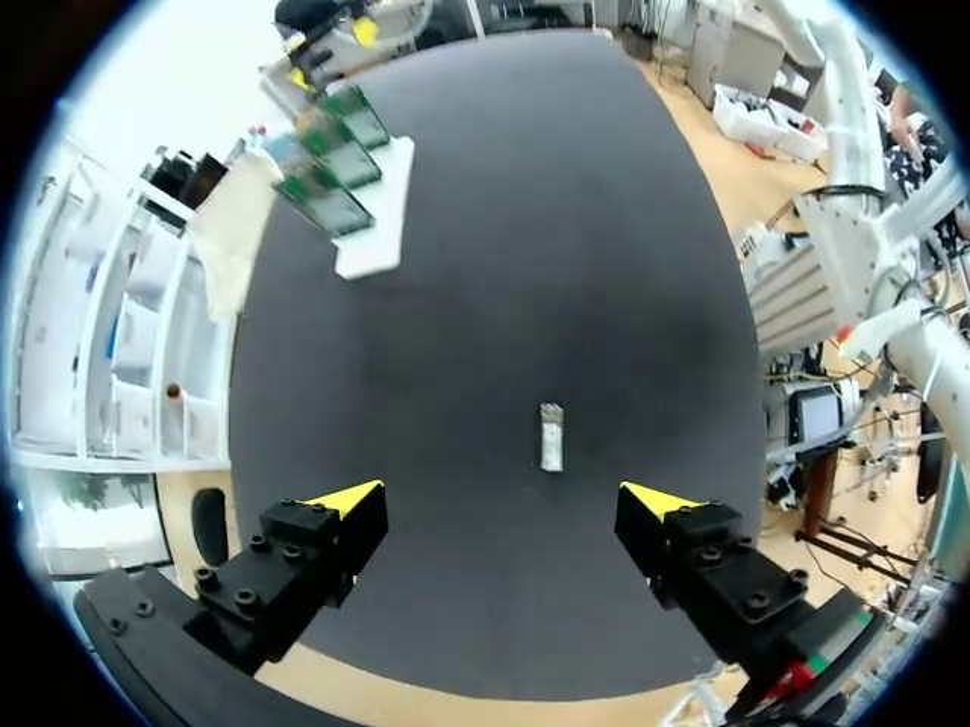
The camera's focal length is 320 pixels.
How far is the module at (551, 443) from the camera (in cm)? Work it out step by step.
Physical span ~ 5.8 cm
Edge pixels: (551, 403), (551, 471)
Span in the image = 471 - 403 = 68 px
Distance = focal length * physical span / span in the image = 320 * 5.8 / 68 = 27.3 cm
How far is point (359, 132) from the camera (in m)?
0.30
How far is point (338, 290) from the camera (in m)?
0.34
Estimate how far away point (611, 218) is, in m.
0.29
